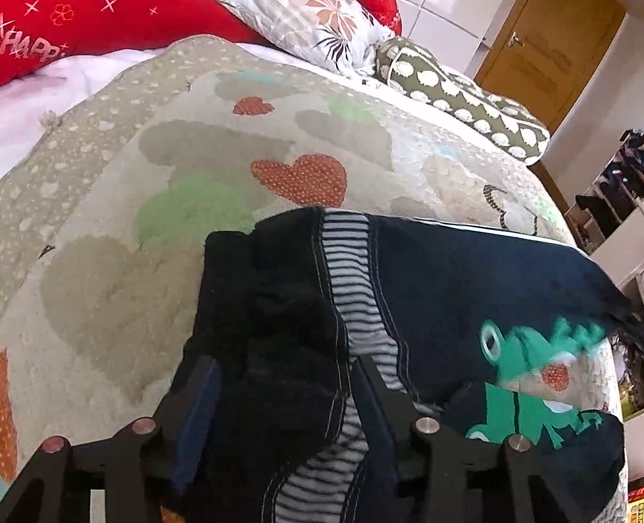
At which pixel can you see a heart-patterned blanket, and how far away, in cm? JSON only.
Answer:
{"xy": [185, 179], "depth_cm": 24.5}

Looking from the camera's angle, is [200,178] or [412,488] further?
[200,178]

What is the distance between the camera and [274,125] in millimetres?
328

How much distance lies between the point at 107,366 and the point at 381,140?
37.5cm

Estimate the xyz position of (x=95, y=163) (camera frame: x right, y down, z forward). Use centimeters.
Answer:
(-19.4, -9.0, 22.2)

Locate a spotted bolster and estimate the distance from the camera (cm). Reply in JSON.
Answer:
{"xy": [462, 101], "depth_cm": 54.8}

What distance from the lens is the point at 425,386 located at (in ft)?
0.617

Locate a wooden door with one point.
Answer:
(552, 33)

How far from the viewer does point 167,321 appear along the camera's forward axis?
6.74 inches

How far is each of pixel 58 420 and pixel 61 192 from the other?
17.9 cm

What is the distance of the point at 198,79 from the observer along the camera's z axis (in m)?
0.352

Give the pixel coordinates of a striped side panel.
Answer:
[352,263]

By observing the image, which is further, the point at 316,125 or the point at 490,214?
the point at 490,214

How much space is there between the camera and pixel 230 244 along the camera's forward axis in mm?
208

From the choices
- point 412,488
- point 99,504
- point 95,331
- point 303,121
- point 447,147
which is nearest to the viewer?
point 412,488

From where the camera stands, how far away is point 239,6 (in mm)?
429

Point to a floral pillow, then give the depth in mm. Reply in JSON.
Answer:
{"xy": [300, 7], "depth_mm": 436}

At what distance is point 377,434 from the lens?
0.273ft

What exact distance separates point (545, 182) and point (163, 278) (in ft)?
10.106

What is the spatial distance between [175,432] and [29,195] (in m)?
0.249

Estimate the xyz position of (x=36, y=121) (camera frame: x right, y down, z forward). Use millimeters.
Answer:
(-303, -162, 221)

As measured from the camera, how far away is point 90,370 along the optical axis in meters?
0.136
